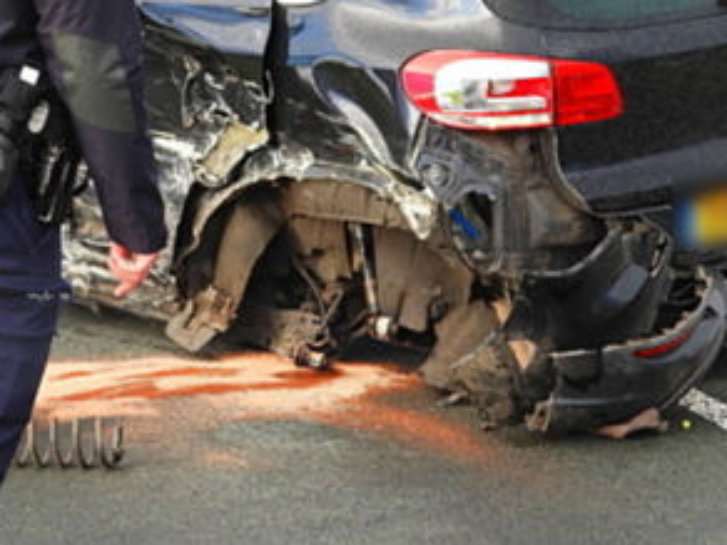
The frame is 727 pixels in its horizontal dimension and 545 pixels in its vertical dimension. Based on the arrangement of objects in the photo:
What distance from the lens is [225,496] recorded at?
5.29 meters

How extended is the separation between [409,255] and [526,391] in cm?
53

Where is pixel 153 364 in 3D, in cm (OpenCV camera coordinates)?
(-64, 28, 626)

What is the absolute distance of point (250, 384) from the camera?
6.10m

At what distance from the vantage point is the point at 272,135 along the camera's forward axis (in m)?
5.57

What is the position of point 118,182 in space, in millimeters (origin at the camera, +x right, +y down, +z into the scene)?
(-453, -166, 3768)

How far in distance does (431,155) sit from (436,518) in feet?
3.02

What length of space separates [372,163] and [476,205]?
34cm

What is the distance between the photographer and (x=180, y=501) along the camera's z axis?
526cm

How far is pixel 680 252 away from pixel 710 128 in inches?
13.5

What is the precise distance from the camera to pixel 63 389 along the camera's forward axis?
6.04 m

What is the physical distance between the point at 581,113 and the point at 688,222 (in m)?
0.45

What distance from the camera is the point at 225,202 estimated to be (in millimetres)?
5739

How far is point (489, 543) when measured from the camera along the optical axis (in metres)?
4.98

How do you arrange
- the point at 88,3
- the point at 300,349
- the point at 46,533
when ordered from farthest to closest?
the point at 300,349
the point at 46,533
the point at 88,3

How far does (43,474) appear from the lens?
547 centimetres

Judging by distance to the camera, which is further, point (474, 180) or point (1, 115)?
point (474, 180)

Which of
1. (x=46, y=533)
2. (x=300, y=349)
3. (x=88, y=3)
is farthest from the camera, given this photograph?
(x=300, y=349)

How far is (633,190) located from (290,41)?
1016 millimetres

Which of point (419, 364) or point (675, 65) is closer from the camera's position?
point (675, 65)

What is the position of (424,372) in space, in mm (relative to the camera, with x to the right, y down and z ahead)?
(169, 275, 5665)

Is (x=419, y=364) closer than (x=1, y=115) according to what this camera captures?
No

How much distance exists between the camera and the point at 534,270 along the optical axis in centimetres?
519
